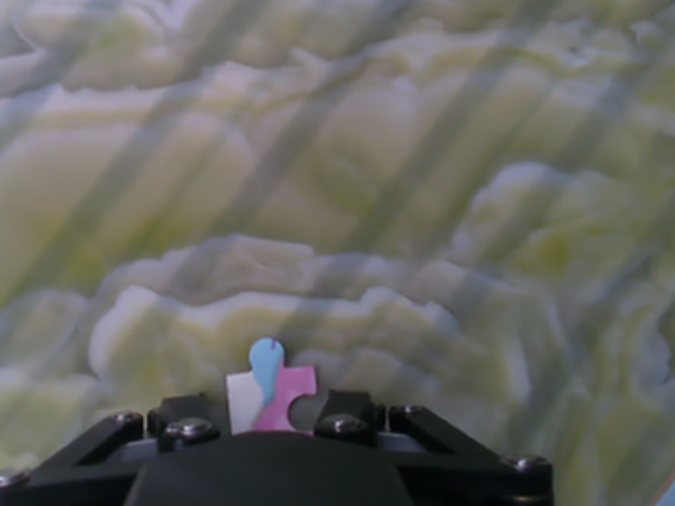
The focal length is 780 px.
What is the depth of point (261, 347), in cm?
26.2
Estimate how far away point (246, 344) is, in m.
0.264
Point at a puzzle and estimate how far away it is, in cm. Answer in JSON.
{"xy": [263, 391], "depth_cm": 25.9}
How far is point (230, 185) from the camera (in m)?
0.266
